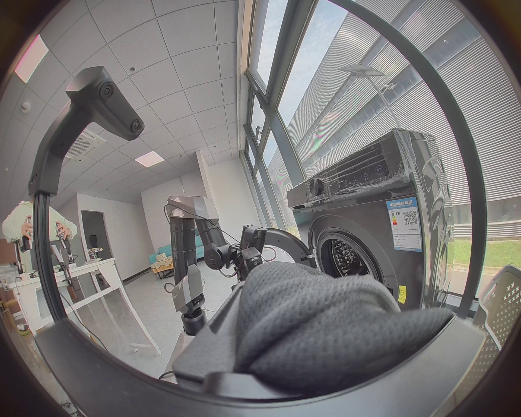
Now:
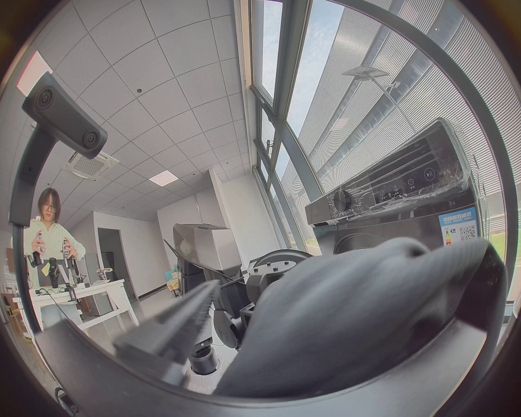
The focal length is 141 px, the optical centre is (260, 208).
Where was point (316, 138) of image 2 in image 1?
[306, 128]
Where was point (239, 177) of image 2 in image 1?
[226, 161]
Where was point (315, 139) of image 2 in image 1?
[305, 129]
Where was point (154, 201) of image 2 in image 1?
[138, 182]
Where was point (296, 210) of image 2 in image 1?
[281, 198]
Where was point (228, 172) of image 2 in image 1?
[216, 156]
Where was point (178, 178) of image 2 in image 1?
[165, 159]
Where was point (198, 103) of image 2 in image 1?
[191, 84]
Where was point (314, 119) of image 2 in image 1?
[304, 111]
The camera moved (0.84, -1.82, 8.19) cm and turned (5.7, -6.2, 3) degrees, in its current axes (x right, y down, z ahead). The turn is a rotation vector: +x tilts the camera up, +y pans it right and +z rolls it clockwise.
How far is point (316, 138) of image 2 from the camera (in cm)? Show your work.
Match in image 1: (306, 128)
Lens distortion: too large to triangulate
Depth ≈ 126.0 cm
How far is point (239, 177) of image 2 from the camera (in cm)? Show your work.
Match in image 1: (226, 161)
Lens distortion: small
With the camera's turn undone = (226, 161) rotated by (-5.7, 6.2, -3) degrees = (241, 178)
Disparity in x = 241 - 239 = 2 px, too small to triangulate
Depth ≈ 505.6 cm
